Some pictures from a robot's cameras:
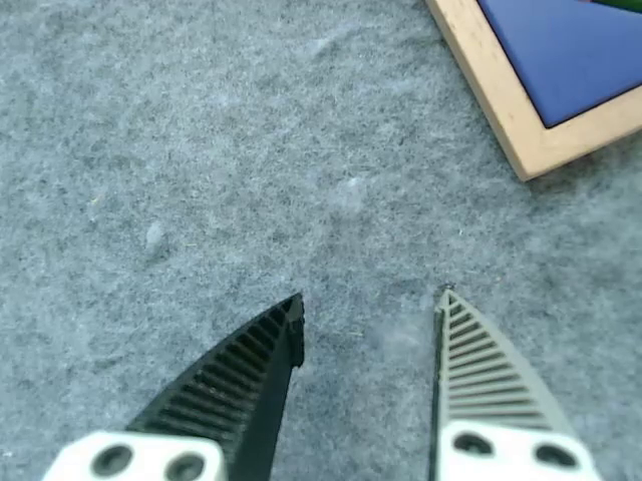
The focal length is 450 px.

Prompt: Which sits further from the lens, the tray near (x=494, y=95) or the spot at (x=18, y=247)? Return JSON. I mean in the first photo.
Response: {"estimate": "spot at (x=18, y=247)"}

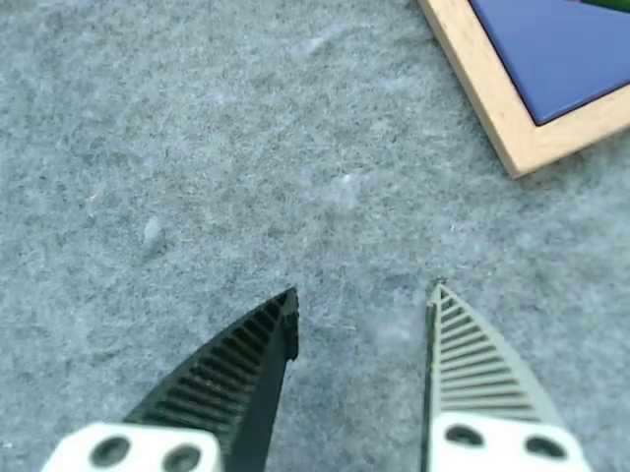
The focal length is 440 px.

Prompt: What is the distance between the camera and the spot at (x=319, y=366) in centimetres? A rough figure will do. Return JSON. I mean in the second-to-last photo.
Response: {"estimate_cm": 14}

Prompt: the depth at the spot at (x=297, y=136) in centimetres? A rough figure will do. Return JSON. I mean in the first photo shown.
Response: {"estimate_cm": 14}

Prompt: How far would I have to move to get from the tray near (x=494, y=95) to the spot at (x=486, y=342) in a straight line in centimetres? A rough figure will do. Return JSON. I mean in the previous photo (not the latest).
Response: {"estimate_cm": 7}

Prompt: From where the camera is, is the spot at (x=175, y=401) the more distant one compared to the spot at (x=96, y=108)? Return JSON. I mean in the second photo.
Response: {"estimate": false}

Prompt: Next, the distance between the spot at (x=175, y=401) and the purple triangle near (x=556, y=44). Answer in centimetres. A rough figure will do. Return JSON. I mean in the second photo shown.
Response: {"estimate_cm": 13}

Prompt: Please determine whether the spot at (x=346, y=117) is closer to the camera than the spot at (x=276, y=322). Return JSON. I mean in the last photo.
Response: {"estimate": false}

